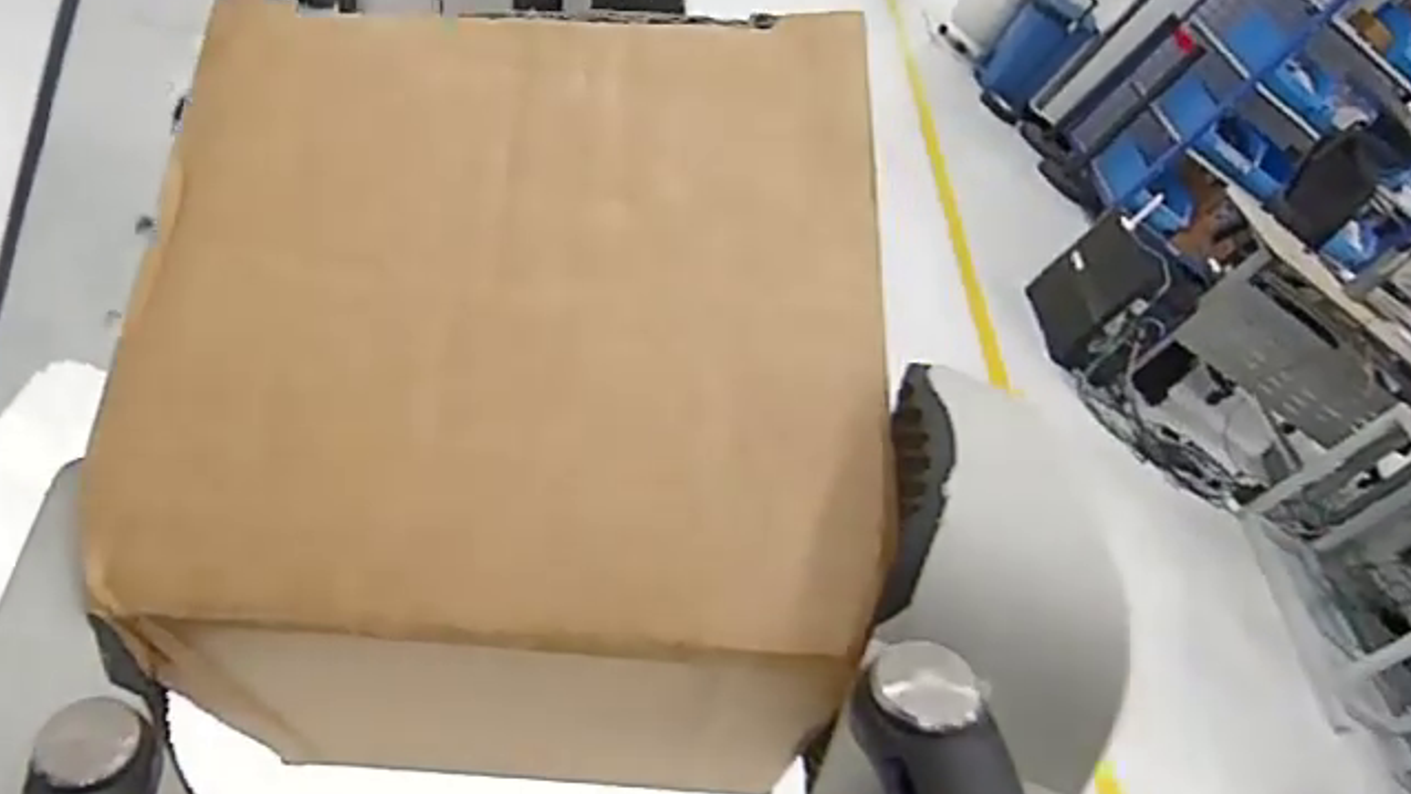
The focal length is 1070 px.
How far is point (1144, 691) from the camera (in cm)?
256.4
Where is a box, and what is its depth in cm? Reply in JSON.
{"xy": [494, 434], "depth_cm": 10.7}
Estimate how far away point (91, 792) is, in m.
0.084
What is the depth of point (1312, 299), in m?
3.365
